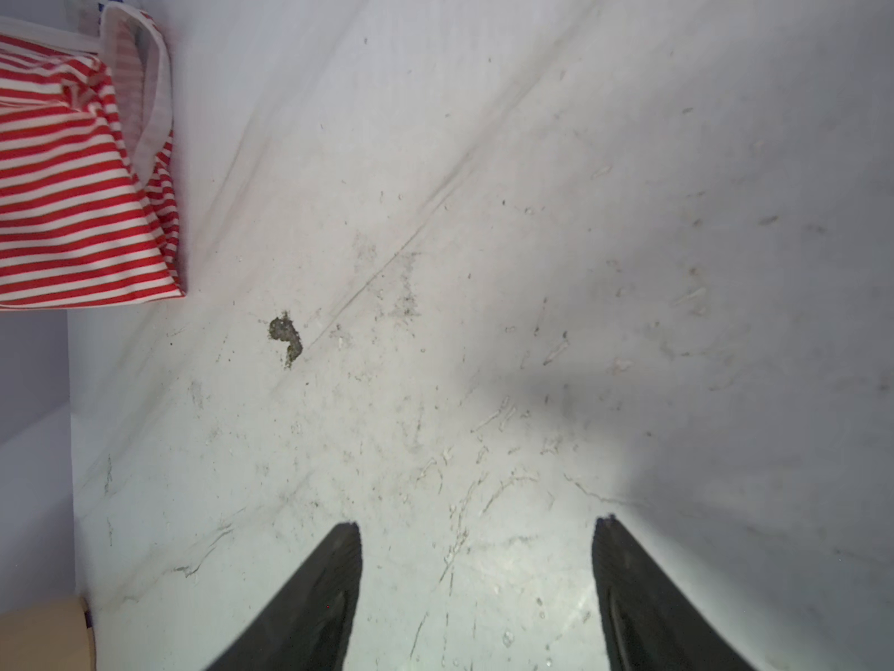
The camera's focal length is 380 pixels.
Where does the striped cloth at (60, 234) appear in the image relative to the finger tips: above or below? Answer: In the image, the striped cloth at (60, 234) is above the finger tips.
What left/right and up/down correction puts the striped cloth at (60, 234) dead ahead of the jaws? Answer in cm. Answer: To aim the arm at the striped cloth at (60, 234), jog it 29.4 cm left and 2.5 cm up.
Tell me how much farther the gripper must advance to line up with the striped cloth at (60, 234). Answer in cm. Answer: Counting only the direction the gripper points, the striped cloth at (60, 234) is ahead of the jaw tips by 20.0 cm.
